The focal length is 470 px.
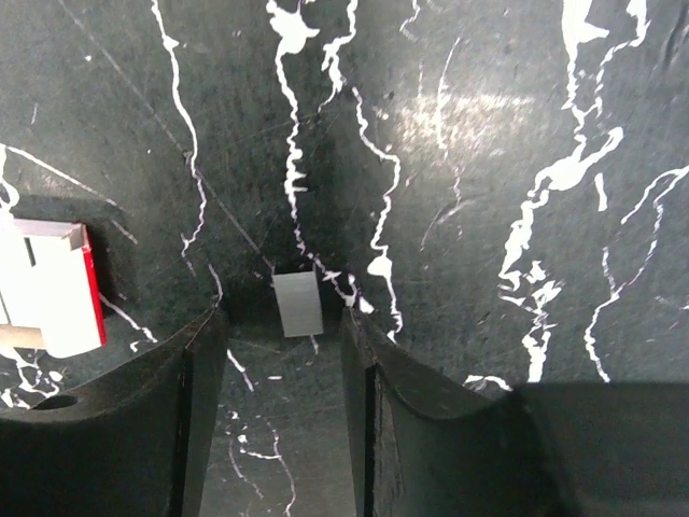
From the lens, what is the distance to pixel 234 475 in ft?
0.633

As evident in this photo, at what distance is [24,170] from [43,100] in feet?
0.071

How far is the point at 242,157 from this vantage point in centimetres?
12.3

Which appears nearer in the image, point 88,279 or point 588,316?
point 88,279

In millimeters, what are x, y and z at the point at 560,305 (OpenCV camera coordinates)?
(68, 15, 154)

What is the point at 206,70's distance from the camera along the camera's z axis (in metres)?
0.111

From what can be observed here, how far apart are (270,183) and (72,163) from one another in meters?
0.054

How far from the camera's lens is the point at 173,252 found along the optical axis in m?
0.137

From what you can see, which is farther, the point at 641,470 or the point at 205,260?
the point at 205,260

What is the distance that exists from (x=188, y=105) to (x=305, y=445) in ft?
0.442

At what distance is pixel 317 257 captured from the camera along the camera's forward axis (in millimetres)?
140

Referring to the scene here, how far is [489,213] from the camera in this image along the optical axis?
0.136 meters

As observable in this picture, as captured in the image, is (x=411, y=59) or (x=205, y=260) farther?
(x=205, y=260)

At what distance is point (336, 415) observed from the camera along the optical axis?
176mm

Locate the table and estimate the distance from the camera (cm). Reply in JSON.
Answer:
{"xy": [515, 163], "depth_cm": 12.9}

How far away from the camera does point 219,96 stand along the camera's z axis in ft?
0.376

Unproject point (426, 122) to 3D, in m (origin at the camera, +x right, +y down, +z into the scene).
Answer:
(0.021, -0.035, 0.122)

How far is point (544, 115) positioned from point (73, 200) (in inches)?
5.07
